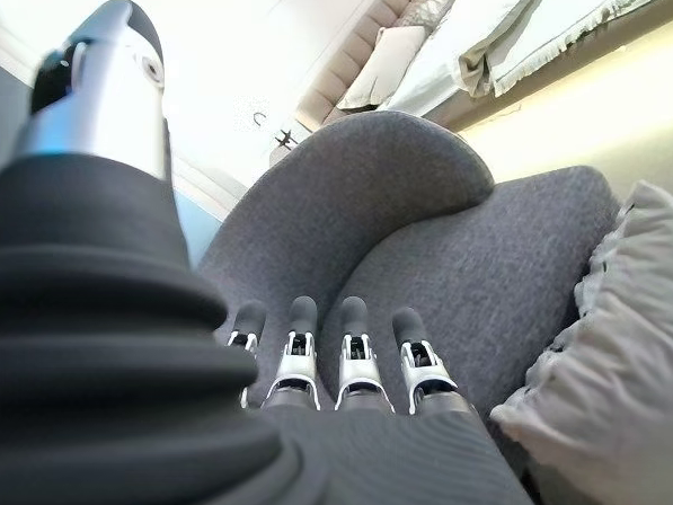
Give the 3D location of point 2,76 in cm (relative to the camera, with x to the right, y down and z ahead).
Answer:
(-95.9, -50.7, 93.9)

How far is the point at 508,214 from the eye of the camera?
0.647 meters

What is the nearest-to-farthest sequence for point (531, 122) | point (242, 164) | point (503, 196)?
1. point (503, 196)
2. point (531, 122)
3. point (242, 164)

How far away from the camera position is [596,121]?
1261 mm

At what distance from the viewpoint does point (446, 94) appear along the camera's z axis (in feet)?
5.986

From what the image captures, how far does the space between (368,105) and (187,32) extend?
1.176m

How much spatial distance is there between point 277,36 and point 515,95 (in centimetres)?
151.8

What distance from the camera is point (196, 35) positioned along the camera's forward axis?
192.6cm

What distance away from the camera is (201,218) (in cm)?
111.7

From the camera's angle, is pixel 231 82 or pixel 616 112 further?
pixel 231 82

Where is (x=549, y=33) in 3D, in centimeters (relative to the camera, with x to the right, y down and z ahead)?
(71.5, -74.4, 121.1)

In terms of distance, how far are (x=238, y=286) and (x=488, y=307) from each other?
603mm

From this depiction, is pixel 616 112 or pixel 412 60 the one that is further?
pixel 412 60

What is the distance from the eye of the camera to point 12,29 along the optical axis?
1594 mm

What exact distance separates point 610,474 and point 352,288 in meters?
0.602

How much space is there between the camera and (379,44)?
7.996 feet

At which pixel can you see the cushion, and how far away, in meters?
[623,361], 0.434 meters

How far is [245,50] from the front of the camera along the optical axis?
6.775 feet
